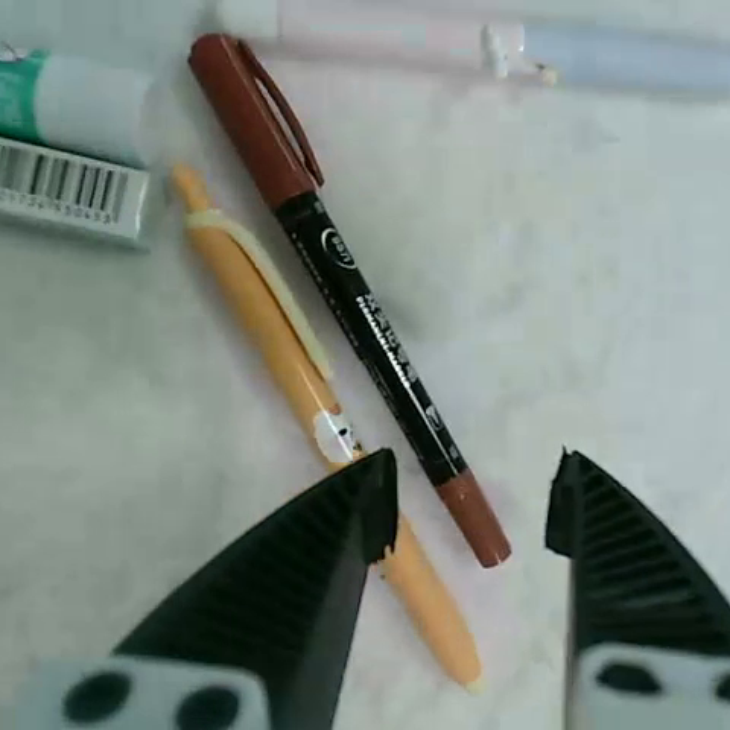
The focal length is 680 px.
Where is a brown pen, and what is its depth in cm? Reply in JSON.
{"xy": [352, 320], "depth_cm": 17.4}
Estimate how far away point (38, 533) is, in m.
0.169
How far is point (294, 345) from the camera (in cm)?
17.2
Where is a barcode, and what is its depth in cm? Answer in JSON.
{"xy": [46, 152], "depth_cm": 15.7}
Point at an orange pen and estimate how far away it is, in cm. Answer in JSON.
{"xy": [306, 396], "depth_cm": 17.3}
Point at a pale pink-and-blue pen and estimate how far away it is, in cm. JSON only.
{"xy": [548, 52], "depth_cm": 18.8}
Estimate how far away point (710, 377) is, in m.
0.195
